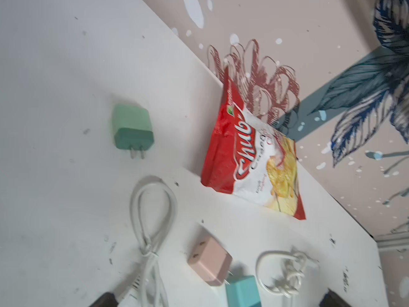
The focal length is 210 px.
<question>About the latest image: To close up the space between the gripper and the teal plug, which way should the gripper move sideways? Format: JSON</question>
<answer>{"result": "left"}</answer>
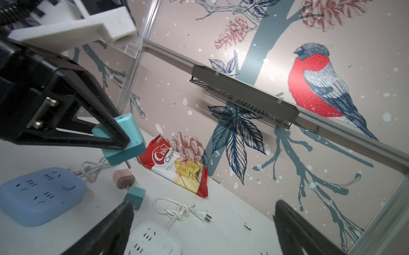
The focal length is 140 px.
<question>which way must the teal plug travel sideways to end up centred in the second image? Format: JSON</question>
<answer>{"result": "right"}</answer>
